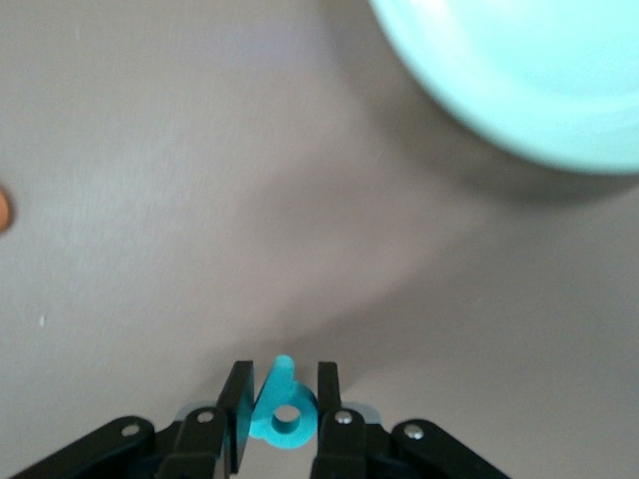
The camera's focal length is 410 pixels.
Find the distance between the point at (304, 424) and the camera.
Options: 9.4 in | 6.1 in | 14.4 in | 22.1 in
6.1 in
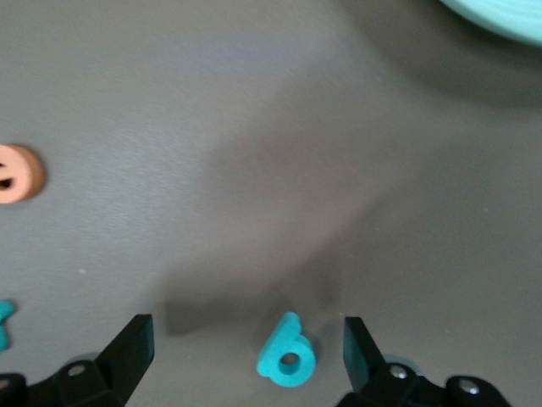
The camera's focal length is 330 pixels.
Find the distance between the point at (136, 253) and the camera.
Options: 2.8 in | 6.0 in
6.0 in
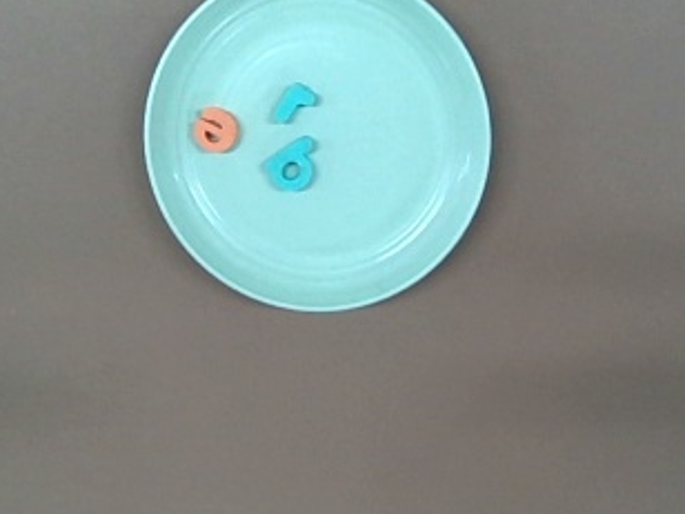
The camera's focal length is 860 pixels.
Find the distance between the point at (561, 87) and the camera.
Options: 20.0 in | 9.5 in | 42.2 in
20.0 in
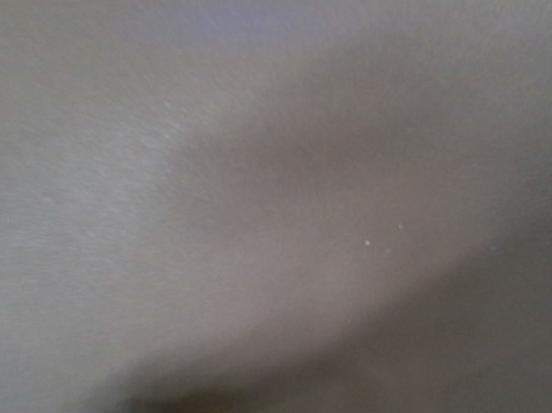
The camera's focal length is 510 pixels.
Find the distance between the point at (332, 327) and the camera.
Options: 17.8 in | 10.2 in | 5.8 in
5.8 in
